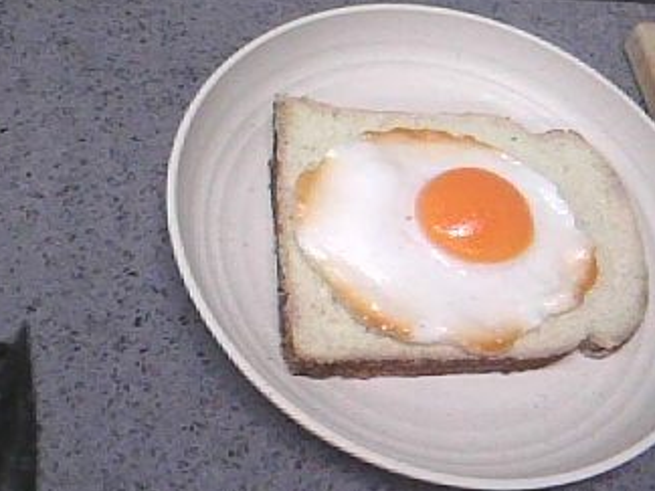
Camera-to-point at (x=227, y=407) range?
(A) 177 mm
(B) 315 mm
B

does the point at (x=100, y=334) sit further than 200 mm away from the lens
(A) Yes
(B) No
A

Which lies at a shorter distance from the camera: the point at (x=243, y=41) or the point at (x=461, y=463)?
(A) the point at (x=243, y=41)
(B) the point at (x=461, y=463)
B

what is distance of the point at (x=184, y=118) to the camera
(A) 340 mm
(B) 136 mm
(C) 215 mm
A

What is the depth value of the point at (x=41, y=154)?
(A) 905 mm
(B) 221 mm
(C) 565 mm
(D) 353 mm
D

